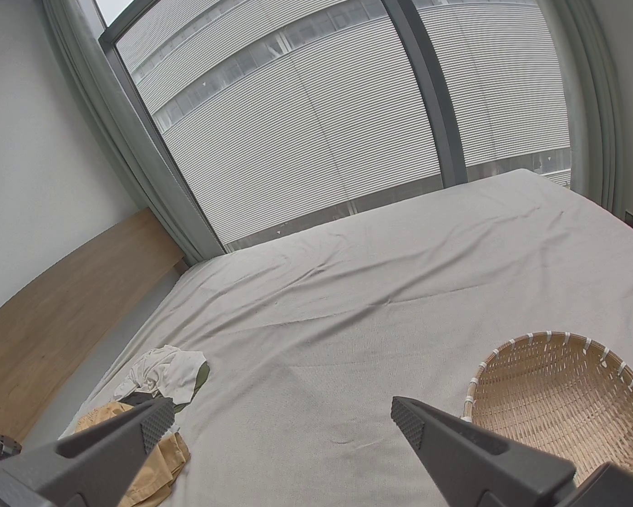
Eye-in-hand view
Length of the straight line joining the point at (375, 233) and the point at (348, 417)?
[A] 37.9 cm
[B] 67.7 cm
[B]
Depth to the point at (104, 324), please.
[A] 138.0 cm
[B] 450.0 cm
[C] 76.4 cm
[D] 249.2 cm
[C]
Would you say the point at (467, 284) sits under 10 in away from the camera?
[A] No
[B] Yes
[A]
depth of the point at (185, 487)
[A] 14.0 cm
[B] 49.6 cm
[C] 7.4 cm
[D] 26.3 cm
[D]
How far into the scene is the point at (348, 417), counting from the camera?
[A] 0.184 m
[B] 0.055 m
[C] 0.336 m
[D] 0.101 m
[C]
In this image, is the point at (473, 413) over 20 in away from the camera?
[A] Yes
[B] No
[B]
